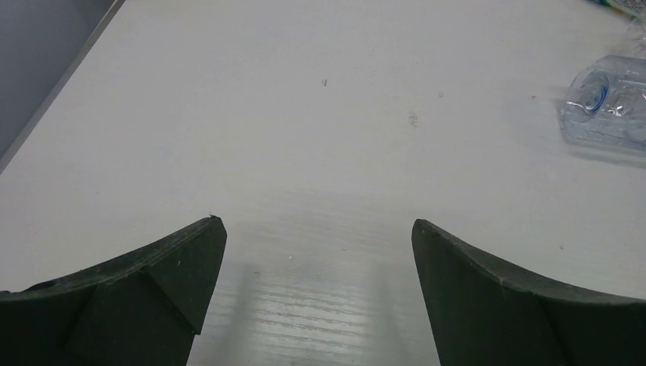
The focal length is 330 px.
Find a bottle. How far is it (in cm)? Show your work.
Pixel: (604, 107)
Edge pixels: (603, 57), (603, 143)
Size in the image = 143 - 57 = 86 px
Real size ≈ 5.9 cm
Depth = focal length · real size / size in the image = 330 · 5.9 / 86 = 22.6 cm
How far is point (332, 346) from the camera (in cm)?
17.2
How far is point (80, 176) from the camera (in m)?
0.213
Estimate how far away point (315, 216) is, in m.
0.207
